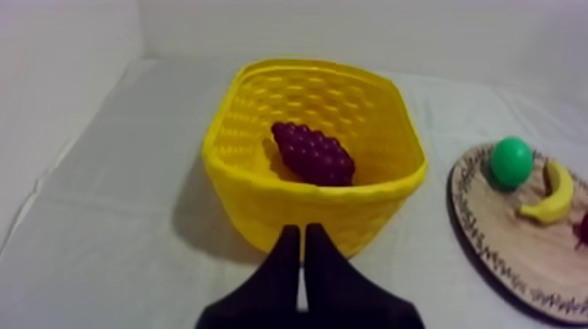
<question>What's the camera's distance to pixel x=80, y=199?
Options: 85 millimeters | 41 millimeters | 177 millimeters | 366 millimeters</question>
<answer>366 millimeters</answer>
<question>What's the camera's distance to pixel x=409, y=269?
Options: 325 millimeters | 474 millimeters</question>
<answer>325 millimeters</answer>
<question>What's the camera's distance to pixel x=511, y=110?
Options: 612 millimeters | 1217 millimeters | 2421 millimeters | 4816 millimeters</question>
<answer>612 millimeters</answer>
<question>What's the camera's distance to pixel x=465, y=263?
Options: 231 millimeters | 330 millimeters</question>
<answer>330 millimeters</answer>
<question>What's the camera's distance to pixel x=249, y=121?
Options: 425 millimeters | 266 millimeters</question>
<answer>425 millimeters</answer>
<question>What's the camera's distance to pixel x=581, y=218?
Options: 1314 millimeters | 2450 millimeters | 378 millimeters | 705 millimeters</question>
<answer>378 millimeters</answer>
